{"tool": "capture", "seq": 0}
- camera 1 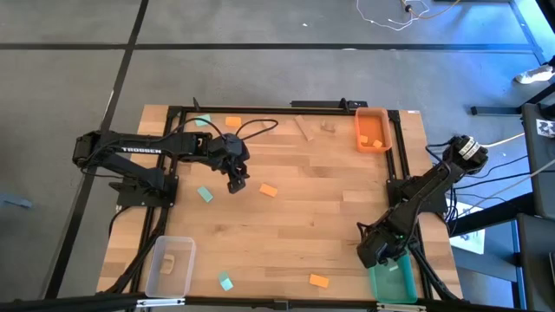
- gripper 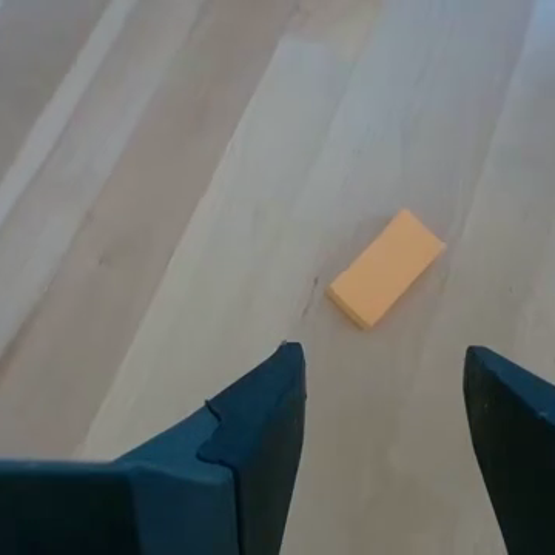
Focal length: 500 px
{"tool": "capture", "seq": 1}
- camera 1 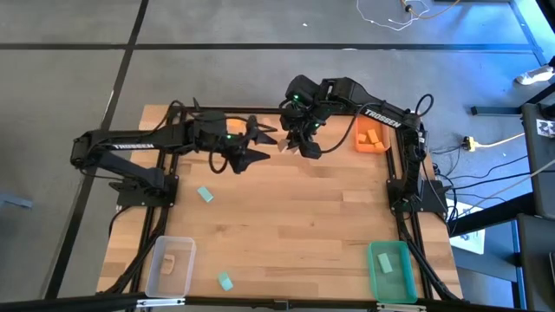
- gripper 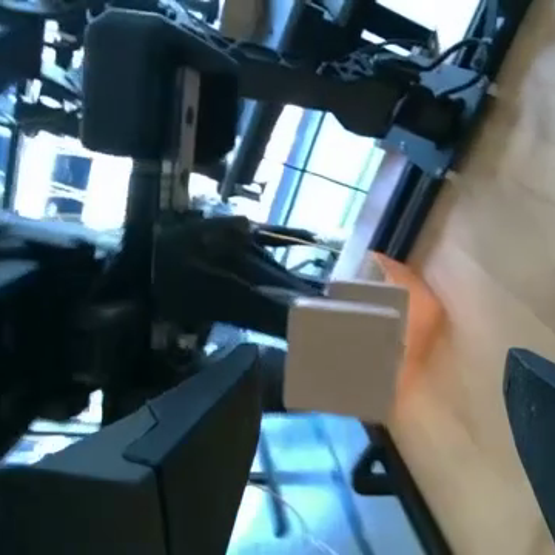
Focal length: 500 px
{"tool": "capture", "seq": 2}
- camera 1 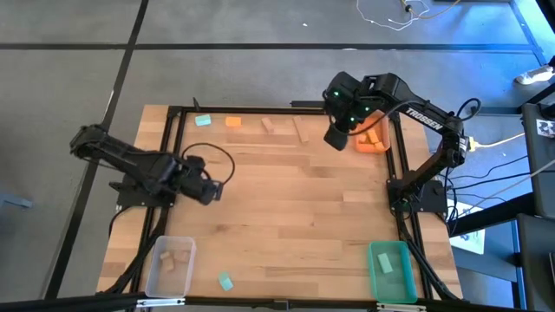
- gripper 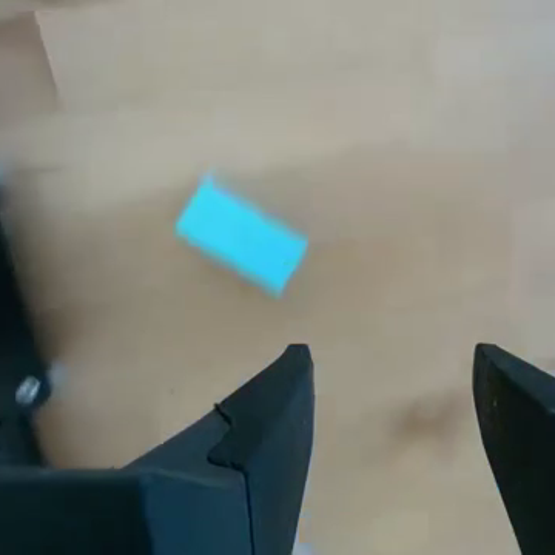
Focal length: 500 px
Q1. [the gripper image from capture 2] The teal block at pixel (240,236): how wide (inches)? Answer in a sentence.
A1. The teal block at pixel (240,236) is approximately 1.3 in in width.

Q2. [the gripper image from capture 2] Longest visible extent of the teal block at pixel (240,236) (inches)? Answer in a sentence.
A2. The true length of the teal block at pixel (240,236), not its pixel size, is 2.5 in.

